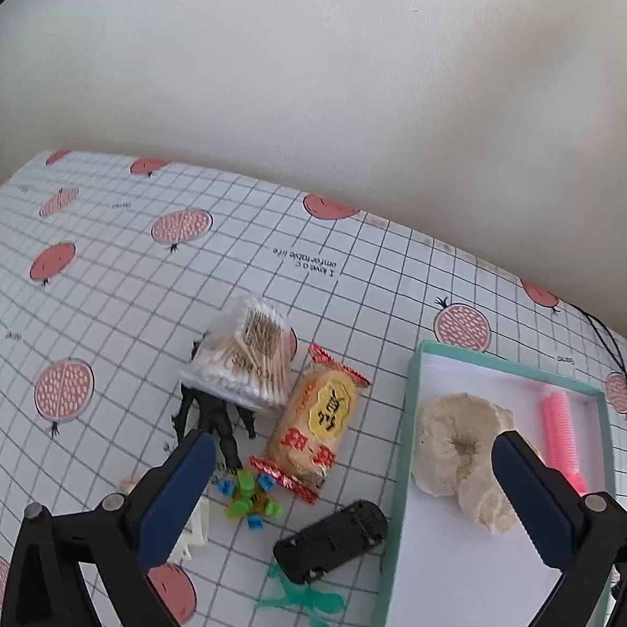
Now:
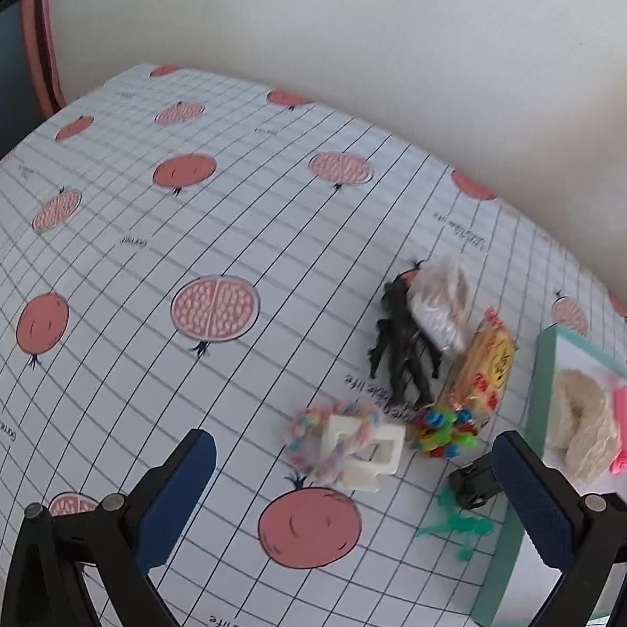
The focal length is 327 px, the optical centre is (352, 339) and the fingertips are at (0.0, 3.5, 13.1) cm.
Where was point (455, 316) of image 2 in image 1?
[253, 365]
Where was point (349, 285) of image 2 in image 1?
[169, 349]
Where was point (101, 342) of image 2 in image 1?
out of view
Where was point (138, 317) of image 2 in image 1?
[15, 404]
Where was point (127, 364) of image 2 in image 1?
[10, 445]
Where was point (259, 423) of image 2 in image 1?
[96, 494]
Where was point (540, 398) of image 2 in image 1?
[406, 441]
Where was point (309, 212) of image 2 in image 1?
[142, 281]
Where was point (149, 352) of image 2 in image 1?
[22, 434]
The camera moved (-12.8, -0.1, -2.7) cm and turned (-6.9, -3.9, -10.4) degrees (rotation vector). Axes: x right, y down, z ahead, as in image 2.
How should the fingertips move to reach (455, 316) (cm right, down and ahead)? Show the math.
Same point in image 1: (253, 365)
Lens distortion: small
With the camera's turn undone = (253, 365) rotated by (6.9, 3.9, 10.4) degrees = (277, 310)
Parallax in x = 277 - 455 = -178 px
Pixels from centre = 277 - 352 = -75 px
Depth = (focal length * move right - pixels from centre * move ahead) / parallax = (327 * (-12.8) - (-75) * (-2.7)) / (-178) = (-4185.6 - 202.5) / (-178) = -4388.1 / (-178) = 24.7 cm
Right of the camera: about 8.1 cm
Down from the camera: about -1.8 cm
From the fingertips = (right, down, depth) - fingertips = (8.1, -1.8, 24.7) - (0.0, 3.5, 13.1) = (8.1, -5.3, 11.6) cm
Between the fingers? no
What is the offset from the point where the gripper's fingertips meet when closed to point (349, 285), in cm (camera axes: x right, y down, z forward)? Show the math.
Same point in image 1: (169, 349)
Lens distortion: too large to triangulate
Depth: about 27.5 cm
Right of the camera = (x - centre x) * depth / focal length = (349 - 352) * 27.5 / 327 = -0.3 cm
Down from the camera = (y - centre y) * depth / focal length = (285 - 339) * 27.5 / 327 = -4.5 cm
From the fingertips = (right, down, depth) - fingertips = (-0.3, -4.5, 27.5) - (0.0, 3.5, 13.1) = (-0.3, -8.0, 14.4) cm
Between the fingers? no
